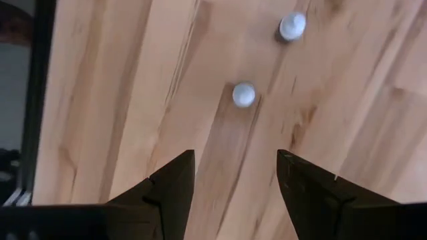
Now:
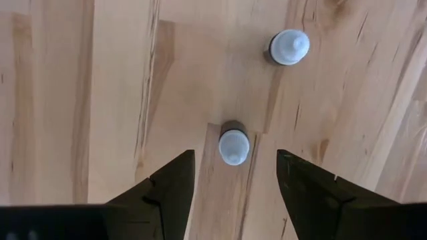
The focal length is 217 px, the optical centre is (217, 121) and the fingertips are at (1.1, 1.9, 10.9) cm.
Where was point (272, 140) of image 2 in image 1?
[273, 101]
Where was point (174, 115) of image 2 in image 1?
[201, 73]
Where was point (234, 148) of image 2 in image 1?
[243, 95]
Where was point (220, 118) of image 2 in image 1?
[236, 79]
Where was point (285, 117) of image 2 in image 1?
[285, 85]
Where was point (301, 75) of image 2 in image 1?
[301, 53]
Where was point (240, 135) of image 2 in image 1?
[250, 85]
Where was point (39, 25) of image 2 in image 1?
out of view
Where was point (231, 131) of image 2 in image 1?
[243, 83]
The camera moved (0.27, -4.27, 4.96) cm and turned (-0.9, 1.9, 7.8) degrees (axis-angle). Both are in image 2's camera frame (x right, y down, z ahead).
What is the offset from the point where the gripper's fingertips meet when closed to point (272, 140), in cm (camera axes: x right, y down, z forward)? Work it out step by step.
Same point in image 1: (273, 101)
Lens distortion: small
With the camera's turn undone = (273, 101) rotated by (0.9, -1.9, -7.8) degrees = (262, 91)
Shift in y = 91 − 140 = -49 px
Pixels from centre = 91 − 121 = -30 px
Depth = (focal length × move down − pixels from centre × move ahead) ÷ shift = (217 × (-4.27) − (-30) × 4.96) ÷ (-49) = (-926.59 − (-148.8)) ÷ (-49) = -777.79 ÷ (-49) = 15.9 cm
Right of the camera = (x − centre x) × depth ÷ focal length = (272 − 217) × 15.9 ÷ 217 = 4.0 cm
Down from the camera = (y − centre y) × depth ÷ focal length = (140 − 121) × 15.9 ÷ 217 = 1.4 cm
Offset = (right, down, depth) − fingertips = (4.0, 1.4, 15.9) − (1.1, 1.9, 10.9) = (2.9, -0.5, 5.0) cm
Between the fingers? no
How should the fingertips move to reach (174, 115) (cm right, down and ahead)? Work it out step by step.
Same point in image 1: (201, 73)
Lens distortion: small
With the camera's turn undone = (201, 73) rotated by (0.9, -1.9, -7.8) degrees = (187, 72)
Shift in y = 72 − 115 = -43 px
Pixels from centre = 72 − 121 = -49 px
Depth = (focal length × move down − pixels from centre × move ahead) ÷ shift = (217 × (-4.27) − (-49) × 4.96) ÷ (-43) = (-926.59 − (-243.04)) ÷ (-43) = -683.55 ÷ (-43) = 15.9 cm
Right of the camera = (x − centre x) × depth ÷ focal length = (174 − 217) × 15.9 ÷ 217 = -3.2 cm
Down from the camera = (y − centre y) × depth ÷ focal length = (115 − 121) × 15.9 ÷ 217 = -0.4 cm
Offset = (right, down, depth) − fingertips = (-3.2, -0.4, 15.9) − (1.1, 1.9, 10.9) = (-4.3, -2.3, 5.0) cm
Between the fingers? no
